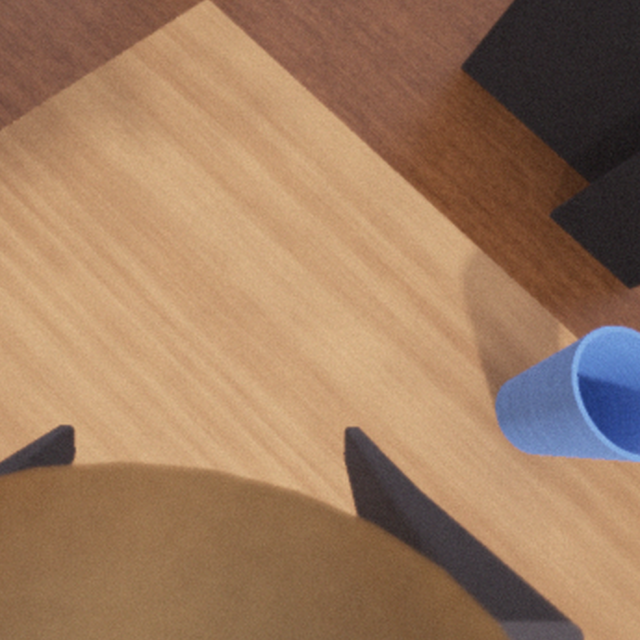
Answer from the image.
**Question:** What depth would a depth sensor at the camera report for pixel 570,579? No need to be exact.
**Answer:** 14 in

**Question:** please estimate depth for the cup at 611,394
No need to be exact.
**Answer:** 14 in

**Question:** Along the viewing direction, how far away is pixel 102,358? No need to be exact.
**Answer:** 12 in

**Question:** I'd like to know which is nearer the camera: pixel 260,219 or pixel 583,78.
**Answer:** pixel 260,219

